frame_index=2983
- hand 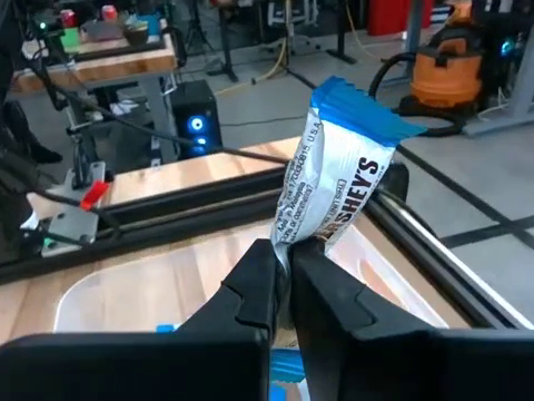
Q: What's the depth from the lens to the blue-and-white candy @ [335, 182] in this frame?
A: 96 mm
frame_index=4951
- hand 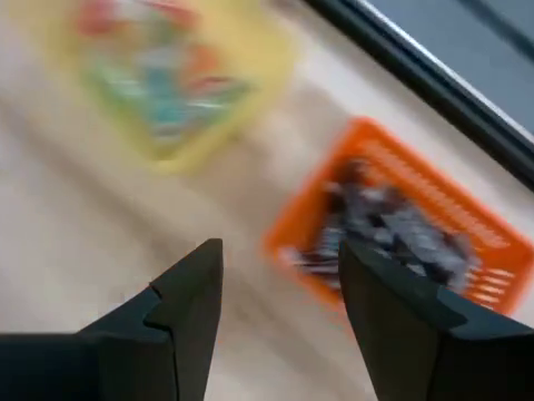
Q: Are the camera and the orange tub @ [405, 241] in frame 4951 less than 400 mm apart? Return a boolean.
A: true
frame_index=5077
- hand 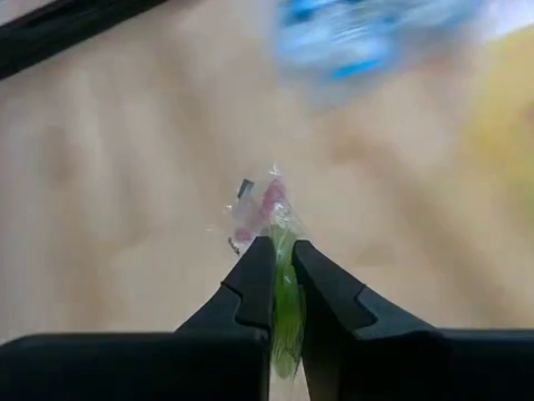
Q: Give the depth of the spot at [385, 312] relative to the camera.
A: 66 mm
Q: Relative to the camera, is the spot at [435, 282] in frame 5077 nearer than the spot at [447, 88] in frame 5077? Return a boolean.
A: true
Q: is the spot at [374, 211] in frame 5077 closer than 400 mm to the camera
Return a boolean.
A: true
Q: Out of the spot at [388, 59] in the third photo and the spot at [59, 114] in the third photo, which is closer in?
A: the spot at [388, 59] in the third photo
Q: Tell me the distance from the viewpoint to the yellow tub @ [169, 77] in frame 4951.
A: 279 mm
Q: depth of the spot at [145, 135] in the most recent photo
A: 320 mm
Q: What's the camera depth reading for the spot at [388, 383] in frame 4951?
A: 80 mm
